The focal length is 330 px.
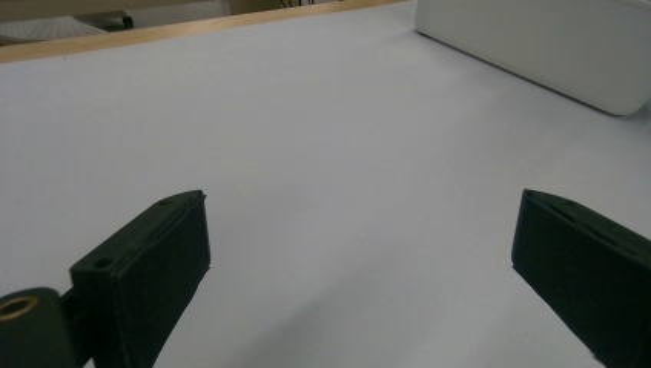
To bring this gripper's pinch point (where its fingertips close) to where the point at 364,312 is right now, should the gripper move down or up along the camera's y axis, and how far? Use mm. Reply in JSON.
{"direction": "down", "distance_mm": 52}

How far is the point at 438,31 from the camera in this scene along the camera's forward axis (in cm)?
40.9

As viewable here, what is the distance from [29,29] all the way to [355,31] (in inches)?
61.81

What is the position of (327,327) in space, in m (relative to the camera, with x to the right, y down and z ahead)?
(0.002, 0.062, 0.143)

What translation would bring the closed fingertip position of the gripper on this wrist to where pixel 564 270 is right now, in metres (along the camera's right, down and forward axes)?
(0.046, 0.014, -0.035)

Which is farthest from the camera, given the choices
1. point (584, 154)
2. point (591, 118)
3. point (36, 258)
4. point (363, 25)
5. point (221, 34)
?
point (363, 25)

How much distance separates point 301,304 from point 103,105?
21.4 cm

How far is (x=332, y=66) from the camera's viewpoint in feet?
1.104

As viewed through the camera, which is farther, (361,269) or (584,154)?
(584,154)

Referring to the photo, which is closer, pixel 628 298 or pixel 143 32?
pixel 628 298

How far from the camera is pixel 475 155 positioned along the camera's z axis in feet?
0.819

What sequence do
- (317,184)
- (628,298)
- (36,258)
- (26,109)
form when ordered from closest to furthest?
(628,298) → (36,258) → (317,184) → (26,109)

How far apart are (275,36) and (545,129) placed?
0.294m

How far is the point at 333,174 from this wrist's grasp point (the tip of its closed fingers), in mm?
105

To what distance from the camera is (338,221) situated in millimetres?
188

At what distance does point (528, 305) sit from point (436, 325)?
0.168 feet

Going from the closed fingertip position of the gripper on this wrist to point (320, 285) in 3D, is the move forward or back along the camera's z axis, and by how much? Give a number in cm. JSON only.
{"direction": "forward", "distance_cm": 4.5}

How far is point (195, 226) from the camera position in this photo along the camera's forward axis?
0.283 feet

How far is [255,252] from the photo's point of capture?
16.7 cm

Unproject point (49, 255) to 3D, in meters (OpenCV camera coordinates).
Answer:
(-0.127, 0.034, 0.153)

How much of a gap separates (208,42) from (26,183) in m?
0.228

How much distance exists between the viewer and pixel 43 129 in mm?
218

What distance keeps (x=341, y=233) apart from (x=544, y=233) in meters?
0.110

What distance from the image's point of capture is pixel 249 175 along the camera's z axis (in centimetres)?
20.7

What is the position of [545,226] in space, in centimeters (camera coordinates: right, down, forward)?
(5.5, 1.1, 8.3)

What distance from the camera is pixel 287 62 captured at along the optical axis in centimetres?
33.3
